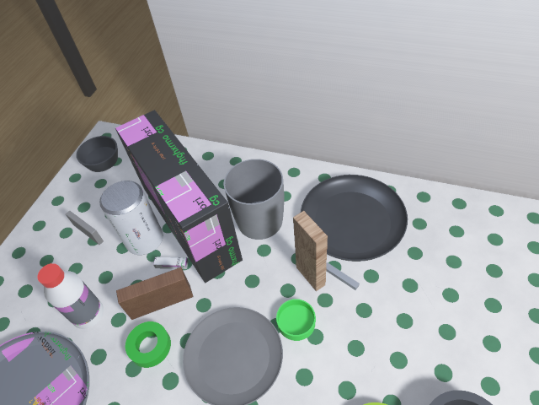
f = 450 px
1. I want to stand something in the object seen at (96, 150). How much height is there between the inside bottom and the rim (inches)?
roughly 0.9 in
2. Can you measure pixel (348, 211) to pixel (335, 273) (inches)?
roughly 5.0 in
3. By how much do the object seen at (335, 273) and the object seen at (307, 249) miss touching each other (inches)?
roughly 0.6 in
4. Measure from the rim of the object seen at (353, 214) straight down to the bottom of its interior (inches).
roughly 0.8 in
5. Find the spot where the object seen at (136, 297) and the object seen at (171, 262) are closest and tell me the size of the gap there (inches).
roughly 1.2 in
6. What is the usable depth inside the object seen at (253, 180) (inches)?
roughly 4.0 in
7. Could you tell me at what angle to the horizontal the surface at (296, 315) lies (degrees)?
roughly 0°
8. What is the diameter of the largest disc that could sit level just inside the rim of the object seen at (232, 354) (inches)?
roughly 5.4 in
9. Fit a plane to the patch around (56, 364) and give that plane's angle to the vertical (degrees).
roughly 90°
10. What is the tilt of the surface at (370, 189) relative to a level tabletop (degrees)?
roughly 29°
